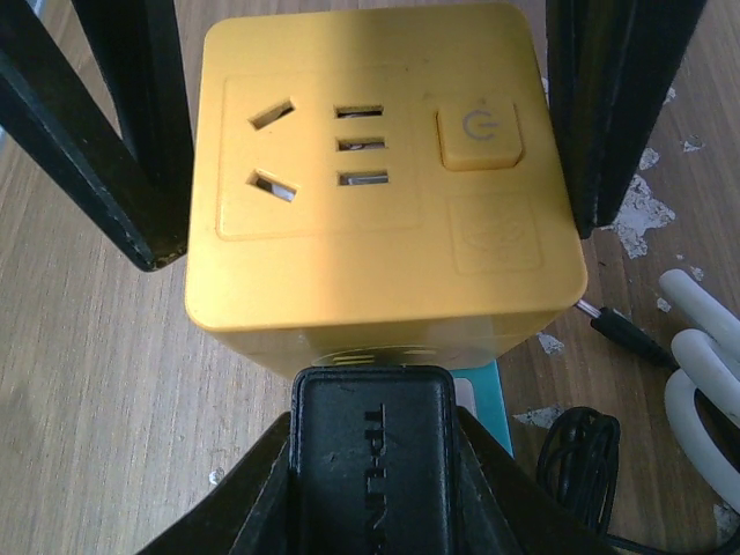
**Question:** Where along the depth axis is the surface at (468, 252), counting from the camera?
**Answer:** 6.6 centimetres or so.

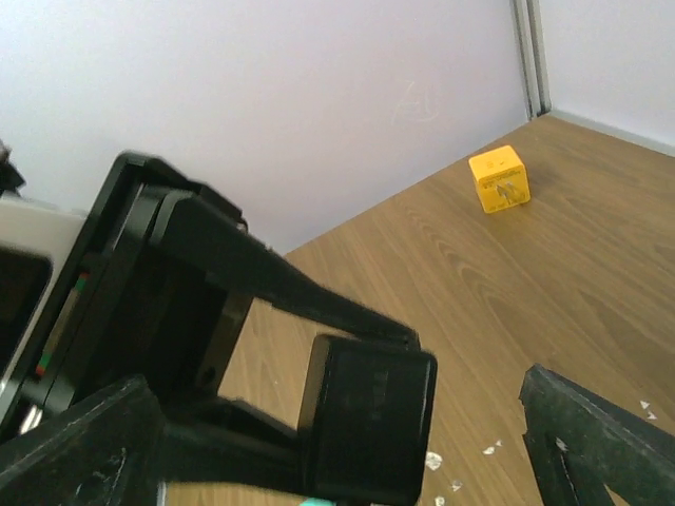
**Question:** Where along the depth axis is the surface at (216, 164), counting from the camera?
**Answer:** 65.4 centimetres or so.

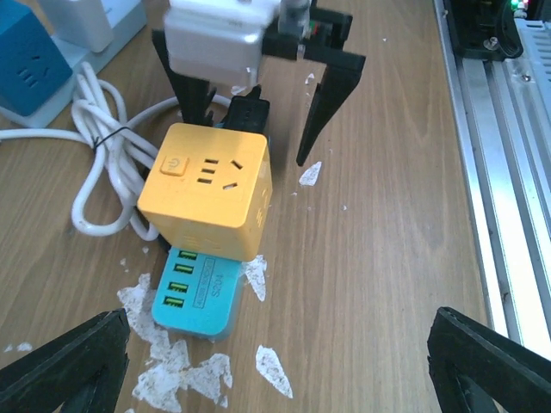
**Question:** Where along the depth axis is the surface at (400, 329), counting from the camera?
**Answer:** 23.7 centimetres or so.

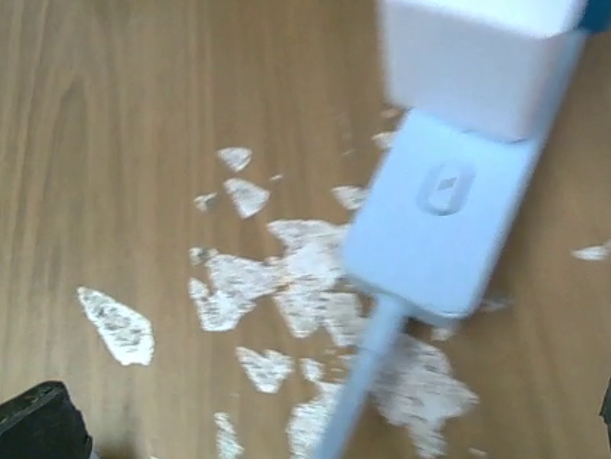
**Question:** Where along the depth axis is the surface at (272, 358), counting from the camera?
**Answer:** 19.0 centimetres or so.

